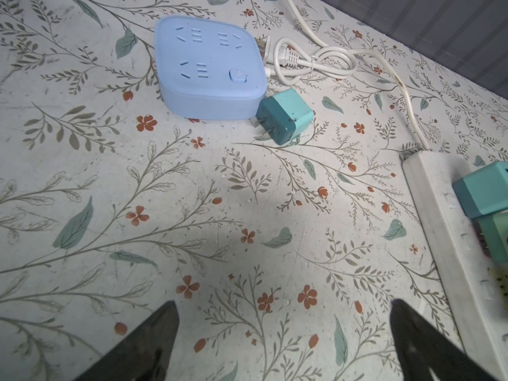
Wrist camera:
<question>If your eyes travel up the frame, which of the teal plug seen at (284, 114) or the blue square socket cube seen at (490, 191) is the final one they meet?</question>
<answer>the teal plug</answer>
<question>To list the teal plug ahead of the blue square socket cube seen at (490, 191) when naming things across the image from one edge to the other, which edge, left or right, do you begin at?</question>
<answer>left</answer>
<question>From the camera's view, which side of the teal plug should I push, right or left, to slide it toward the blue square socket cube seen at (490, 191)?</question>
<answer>left</answer>
